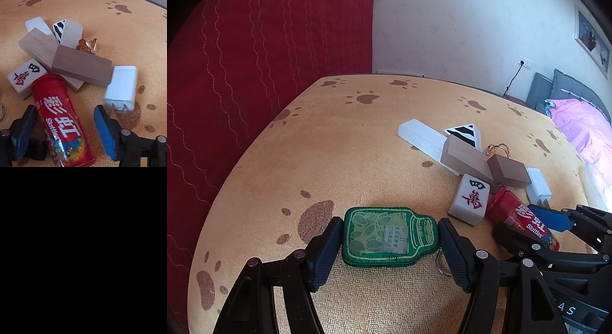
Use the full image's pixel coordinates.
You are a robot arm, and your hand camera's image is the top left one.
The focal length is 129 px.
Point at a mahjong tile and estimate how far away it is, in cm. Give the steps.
Location: (26, 77)
Opposite edges: (14, 88), (43, 67)
Size in the image = √((43 − 14)² + (88 − 67)²) = 36 px
Real size ≈ 3.8 cm
Distance = focal length × real size / size in the image = 129 × 3.8 / 36 = 13.6 cm
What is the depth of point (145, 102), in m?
0.127
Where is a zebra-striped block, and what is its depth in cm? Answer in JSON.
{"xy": [60, 29], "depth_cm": 16.3}
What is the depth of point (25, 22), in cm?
20.1
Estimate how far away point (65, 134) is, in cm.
9.1
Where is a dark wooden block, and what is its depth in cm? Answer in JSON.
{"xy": [82, 65], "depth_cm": 12.6}
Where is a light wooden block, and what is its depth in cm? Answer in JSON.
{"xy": [40, 48], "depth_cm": 14.3}
